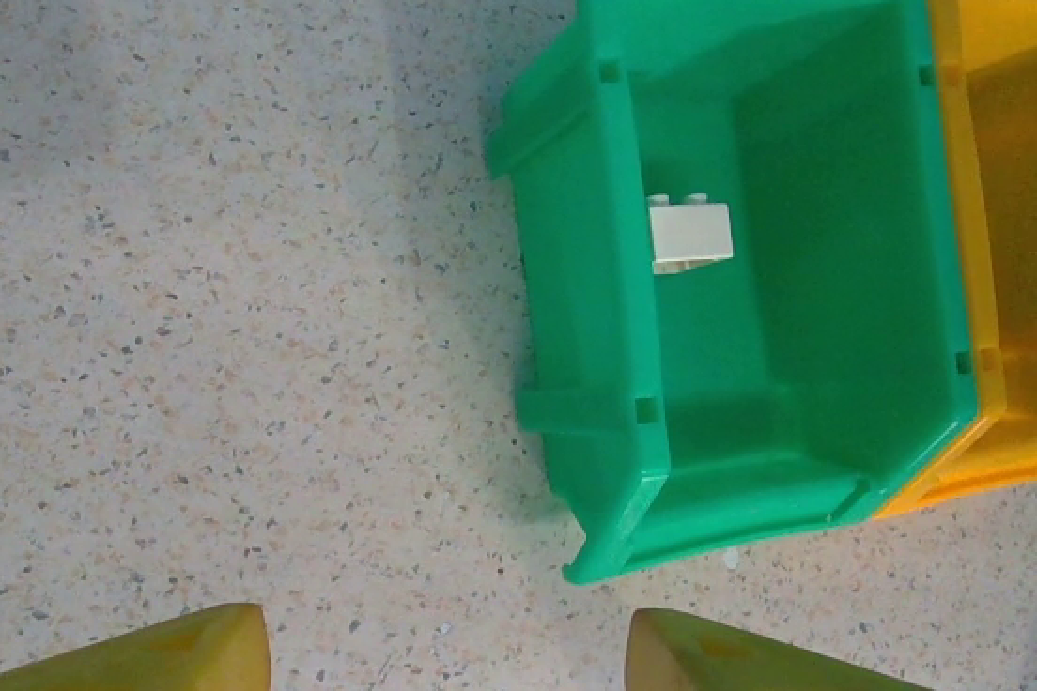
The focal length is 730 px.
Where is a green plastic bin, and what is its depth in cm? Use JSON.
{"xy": [750, 397], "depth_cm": 28.7}
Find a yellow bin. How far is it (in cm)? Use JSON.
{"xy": [985, 14], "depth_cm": 23.8}
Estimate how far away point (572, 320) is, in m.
0.228
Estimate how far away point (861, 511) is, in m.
0.256
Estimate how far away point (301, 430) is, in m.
0.240
